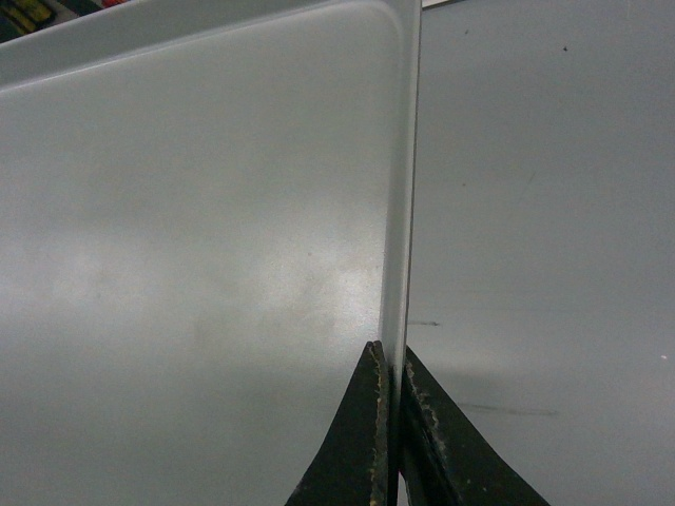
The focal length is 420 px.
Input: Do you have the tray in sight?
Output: Yep
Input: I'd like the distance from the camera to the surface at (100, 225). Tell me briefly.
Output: Along the camera's viewing axis, the surface at (100, 225) is 15.2 cm out.
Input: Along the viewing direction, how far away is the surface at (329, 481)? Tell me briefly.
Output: Measured from the camera, the surface at (329, 481) is 6.1 cm away.
